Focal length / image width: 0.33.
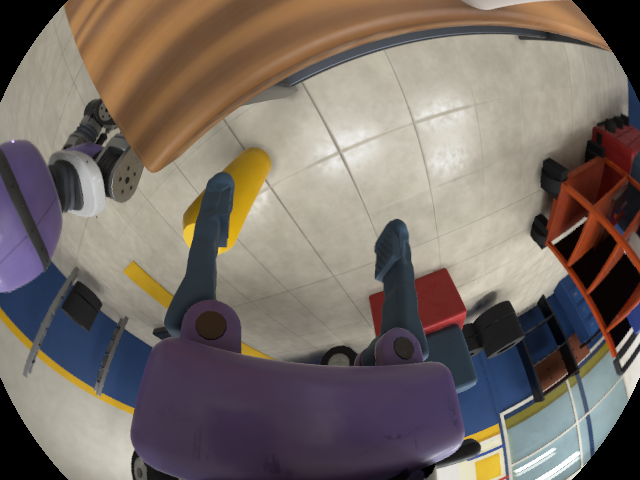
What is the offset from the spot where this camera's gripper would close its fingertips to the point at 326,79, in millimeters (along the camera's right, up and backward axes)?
(34, 672, -584)

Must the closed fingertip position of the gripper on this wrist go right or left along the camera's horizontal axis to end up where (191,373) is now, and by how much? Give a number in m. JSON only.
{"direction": "left", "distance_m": 0.020}

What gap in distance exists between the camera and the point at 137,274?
1535mm

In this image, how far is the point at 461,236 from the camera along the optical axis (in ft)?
4.226

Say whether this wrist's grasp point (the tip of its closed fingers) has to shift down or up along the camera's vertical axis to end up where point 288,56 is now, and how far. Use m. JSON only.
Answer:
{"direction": "up", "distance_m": 0.095}

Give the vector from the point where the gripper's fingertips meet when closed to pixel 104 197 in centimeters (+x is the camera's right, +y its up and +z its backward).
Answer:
(-60.1, 10.2, -22.3)

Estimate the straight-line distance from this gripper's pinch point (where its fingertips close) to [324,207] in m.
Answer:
1.023

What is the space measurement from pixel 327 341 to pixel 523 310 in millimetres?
3764

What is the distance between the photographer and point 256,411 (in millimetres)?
29

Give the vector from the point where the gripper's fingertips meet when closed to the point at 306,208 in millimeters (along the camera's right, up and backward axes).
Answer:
(-69, 156, -1013)

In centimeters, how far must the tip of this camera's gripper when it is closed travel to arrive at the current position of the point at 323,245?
118.9

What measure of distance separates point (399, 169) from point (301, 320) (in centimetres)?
161.0

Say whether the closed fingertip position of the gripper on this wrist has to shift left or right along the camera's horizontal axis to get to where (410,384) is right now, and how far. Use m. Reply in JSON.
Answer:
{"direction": "right", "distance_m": 0.029}

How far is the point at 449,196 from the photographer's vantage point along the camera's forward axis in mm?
1086

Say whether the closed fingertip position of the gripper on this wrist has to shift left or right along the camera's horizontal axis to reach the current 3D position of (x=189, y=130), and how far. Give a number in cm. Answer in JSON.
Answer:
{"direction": "left", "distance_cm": 9.1}

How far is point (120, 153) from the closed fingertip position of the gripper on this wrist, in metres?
0.699

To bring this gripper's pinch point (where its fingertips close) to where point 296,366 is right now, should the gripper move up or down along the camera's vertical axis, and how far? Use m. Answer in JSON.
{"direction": "down", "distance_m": 0.047}

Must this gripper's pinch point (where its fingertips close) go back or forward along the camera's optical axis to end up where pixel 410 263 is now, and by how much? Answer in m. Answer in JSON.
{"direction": "back", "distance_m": 0.024}

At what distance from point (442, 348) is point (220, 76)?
63.31 inches

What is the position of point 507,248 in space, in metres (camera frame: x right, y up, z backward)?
(1.725, -0.078, -1.386)
